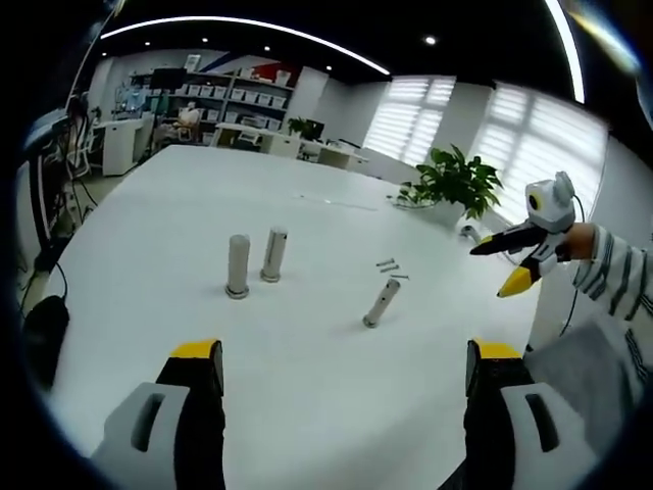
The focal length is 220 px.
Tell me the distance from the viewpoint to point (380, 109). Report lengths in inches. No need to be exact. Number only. 145
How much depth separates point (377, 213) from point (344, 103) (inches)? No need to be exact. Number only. 161
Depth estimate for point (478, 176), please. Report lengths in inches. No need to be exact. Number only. 30
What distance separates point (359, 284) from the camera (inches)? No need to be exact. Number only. 12
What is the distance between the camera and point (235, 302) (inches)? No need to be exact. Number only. 8
